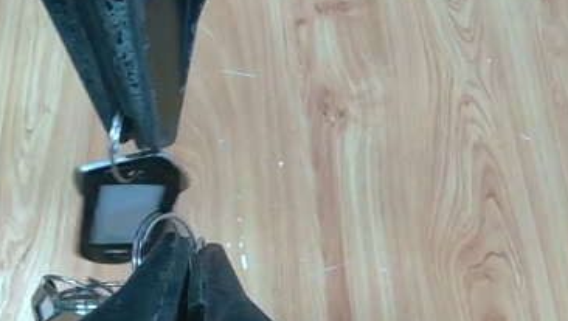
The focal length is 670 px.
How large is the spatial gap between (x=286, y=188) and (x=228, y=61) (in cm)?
10.0

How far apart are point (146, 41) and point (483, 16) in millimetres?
450

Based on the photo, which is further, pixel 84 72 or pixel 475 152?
pixel 475 152

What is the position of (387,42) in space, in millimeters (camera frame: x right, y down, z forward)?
(73, -84, 489)

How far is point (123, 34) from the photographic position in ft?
0.369

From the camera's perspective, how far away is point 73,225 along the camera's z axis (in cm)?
37.3

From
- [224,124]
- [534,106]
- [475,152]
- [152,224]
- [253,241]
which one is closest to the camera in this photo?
[152,224]

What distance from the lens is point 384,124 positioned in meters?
0.455

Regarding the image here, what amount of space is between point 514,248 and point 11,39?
0.350 meters

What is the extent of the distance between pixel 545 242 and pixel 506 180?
0.046 meters

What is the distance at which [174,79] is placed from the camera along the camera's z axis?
0.438 feet

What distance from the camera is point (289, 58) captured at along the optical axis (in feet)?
1.521

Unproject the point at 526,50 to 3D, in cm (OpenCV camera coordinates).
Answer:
(17.8, -8.1, 51.4)

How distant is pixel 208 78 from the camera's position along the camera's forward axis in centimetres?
44.2

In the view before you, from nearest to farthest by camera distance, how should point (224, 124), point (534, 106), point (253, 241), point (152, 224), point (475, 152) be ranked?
1. point (152, 224)
2. point (253, 241)
3. point (224, 124)
4. point (475, 152)
5. point (534, 106)

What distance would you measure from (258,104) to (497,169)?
0.539ft

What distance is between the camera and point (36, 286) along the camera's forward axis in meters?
0.352

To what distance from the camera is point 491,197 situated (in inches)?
17.52

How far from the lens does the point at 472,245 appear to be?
425 mm

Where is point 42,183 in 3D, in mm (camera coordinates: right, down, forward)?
(-143, 14, 382)

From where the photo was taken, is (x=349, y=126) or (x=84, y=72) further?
(x=349, y=126)

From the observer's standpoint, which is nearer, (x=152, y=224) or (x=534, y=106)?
(x=152, y=224)

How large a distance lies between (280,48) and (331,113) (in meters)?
0.060
